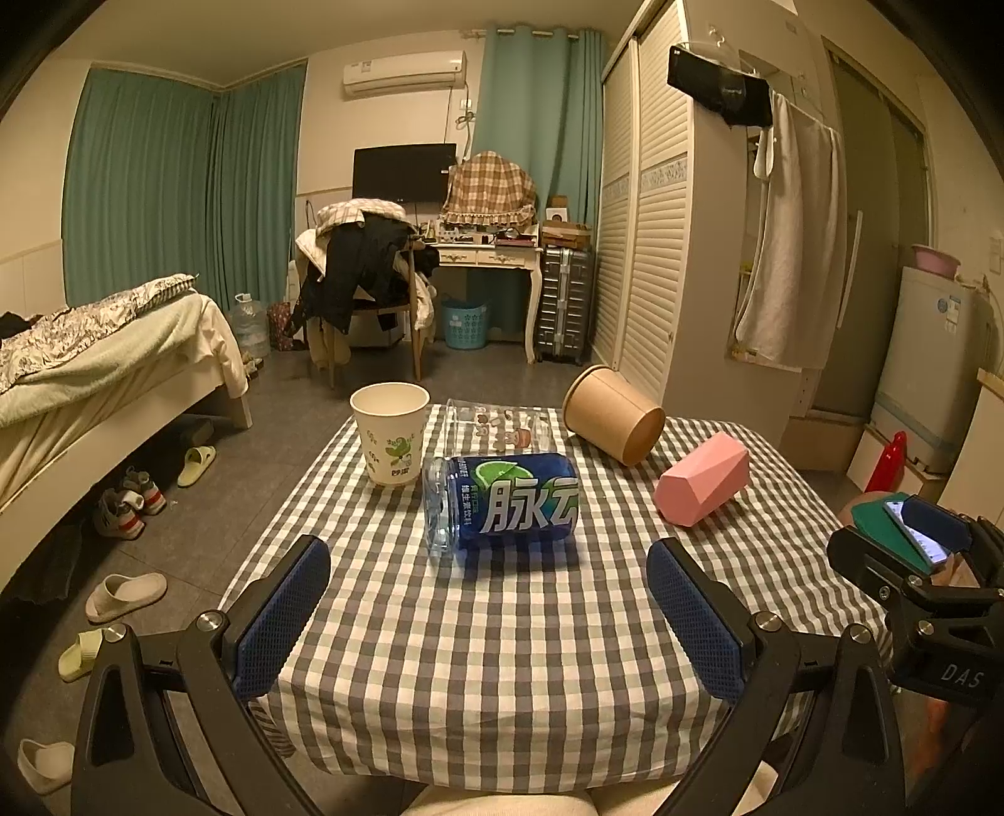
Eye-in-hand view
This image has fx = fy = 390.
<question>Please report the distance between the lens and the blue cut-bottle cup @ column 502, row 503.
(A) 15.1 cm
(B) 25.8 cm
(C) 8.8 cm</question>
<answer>(B)</answer>
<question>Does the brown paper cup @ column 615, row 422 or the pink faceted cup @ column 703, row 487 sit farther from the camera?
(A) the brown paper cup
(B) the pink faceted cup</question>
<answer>(A)</answer>
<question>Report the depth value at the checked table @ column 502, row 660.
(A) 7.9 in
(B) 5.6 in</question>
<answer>(A)</answer>
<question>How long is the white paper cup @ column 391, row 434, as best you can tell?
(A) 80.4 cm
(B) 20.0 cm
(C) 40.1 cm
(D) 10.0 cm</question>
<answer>(D)</answer>
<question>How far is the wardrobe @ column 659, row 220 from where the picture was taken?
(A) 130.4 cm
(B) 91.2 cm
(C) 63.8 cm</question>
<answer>(A)</answer>
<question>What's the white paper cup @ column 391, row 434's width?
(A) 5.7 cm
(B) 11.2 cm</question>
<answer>(A)</answer>
